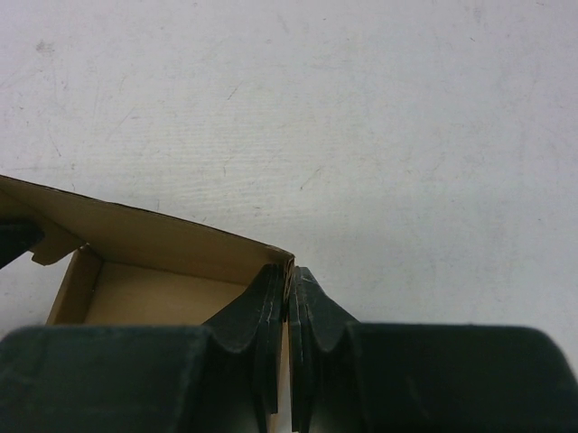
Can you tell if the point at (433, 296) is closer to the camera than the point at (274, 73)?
yes
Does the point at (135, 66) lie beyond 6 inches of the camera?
yes
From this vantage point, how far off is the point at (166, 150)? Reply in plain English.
The point at (166, 150) is at a depth of 10.6 inches.
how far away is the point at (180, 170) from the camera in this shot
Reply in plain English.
The camera sees the point at (180, 170) at a depth of 10.3 inches.
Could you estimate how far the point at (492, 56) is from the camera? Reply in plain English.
In this image, the depth of the point at (492, 56) is roughly 11.1 inches.
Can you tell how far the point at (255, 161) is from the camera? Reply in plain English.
Measured from the camera, the point at (255, 161) is 10.2 inches away.
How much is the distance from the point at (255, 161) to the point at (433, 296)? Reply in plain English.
A string stretched from the point at (255, 161) to the point at (433, 296) would measure 5.9 inches.
